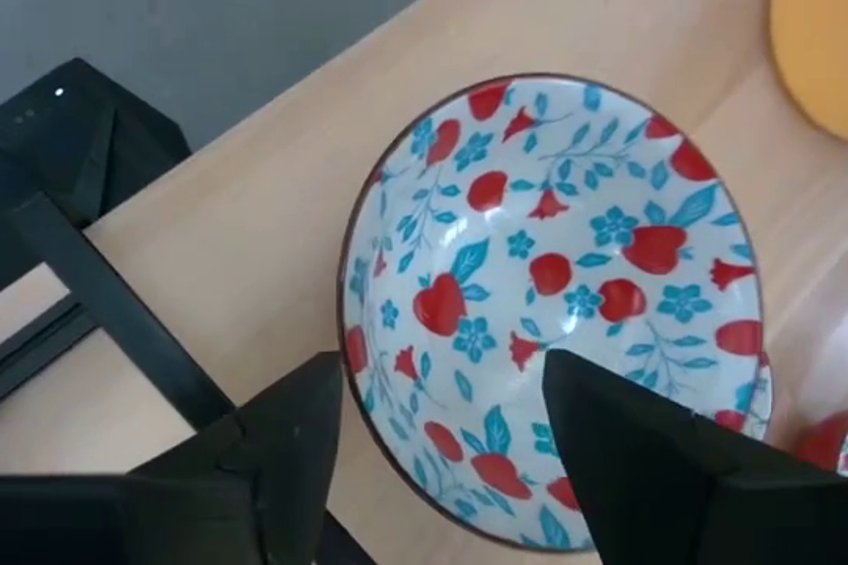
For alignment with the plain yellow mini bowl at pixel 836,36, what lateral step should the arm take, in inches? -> right 6.3 in
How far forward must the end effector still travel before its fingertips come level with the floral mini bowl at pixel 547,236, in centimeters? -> approx. 6.5 cm
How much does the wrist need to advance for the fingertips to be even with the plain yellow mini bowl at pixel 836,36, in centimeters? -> approx. 12.3 cm
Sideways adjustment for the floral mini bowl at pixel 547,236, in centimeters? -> right 3.7 cm
